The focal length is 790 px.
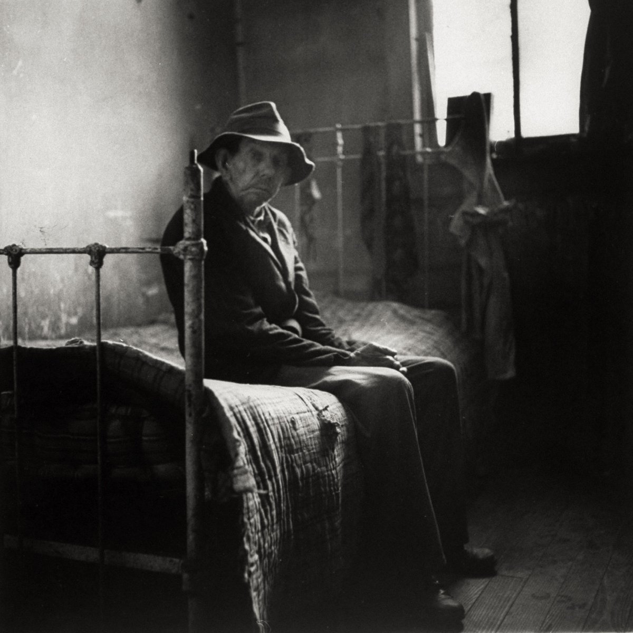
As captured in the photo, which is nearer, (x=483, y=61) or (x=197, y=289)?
(x=197, y=289)

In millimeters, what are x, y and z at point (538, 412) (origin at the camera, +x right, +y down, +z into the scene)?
(1113, 483, 3975)

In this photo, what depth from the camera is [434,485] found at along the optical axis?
232 cm

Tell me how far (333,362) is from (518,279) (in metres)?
1.96

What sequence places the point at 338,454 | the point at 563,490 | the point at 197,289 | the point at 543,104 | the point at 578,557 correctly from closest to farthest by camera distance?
the point at 197,289 < the point at 338,454 < the point at 578,557 < the point at 563,490 < the point at 543,104

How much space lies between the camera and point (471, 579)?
2.38m

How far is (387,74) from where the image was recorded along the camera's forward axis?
4223 mm

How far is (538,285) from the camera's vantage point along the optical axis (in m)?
3.94

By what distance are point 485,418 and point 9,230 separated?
7.04ft

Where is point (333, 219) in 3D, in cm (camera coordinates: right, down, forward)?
(10, -54, 440)

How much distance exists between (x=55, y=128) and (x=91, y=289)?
26.8 inches

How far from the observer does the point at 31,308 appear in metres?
3.02

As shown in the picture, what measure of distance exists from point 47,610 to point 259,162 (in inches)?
51.4

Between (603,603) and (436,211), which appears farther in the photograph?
(436,211)

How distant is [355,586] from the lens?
211 cm

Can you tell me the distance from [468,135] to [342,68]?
1014mm

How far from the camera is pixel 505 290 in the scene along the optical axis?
358cm

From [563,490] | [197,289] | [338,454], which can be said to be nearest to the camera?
[197,289]

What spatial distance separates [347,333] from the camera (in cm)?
338

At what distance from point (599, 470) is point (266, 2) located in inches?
119

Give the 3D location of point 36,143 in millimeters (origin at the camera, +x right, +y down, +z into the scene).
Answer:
(-1075, -664, 3041)

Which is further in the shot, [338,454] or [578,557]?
[578,557]

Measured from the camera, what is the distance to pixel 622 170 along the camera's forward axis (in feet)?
11.5
